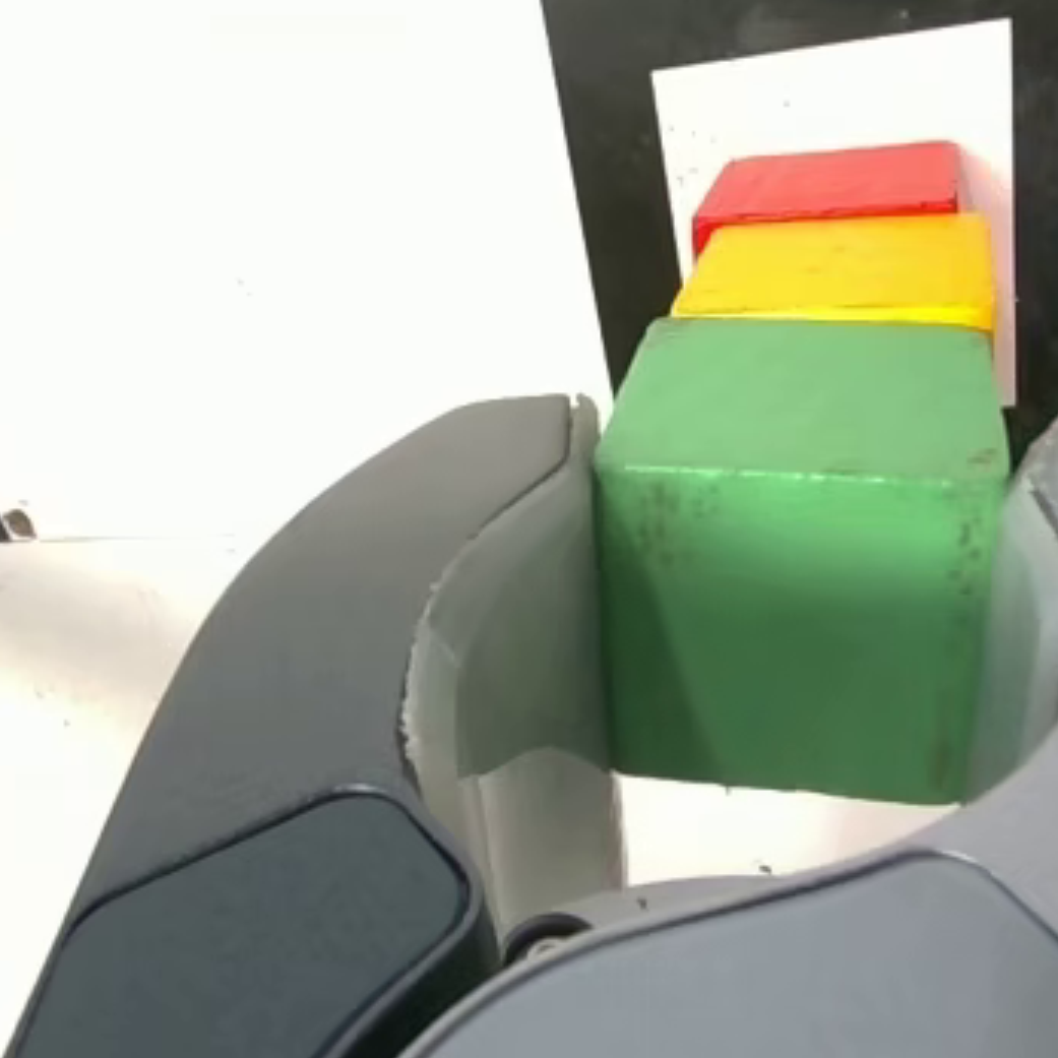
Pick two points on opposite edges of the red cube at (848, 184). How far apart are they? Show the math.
True size ≈ 4.5 cm
Edges: (696, 211), (963, 165)
Size in the image = √((963 - 696)² + (211 - 165)²) = 271 px
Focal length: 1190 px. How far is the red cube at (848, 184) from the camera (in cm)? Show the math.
Distance = focal length × true size / size in the image = 1190 × 4.5 / 271 = 19.8 cm
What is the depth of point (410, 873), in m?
0.069
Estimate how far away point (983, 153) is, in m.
0.207
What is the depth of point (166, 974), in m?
0.065
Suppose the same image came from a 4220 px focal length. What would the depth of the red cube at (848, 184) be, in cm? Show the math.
Distance = focal length × true size / size in the image = 4220 × 4.5 / 271 = 70.1 cm
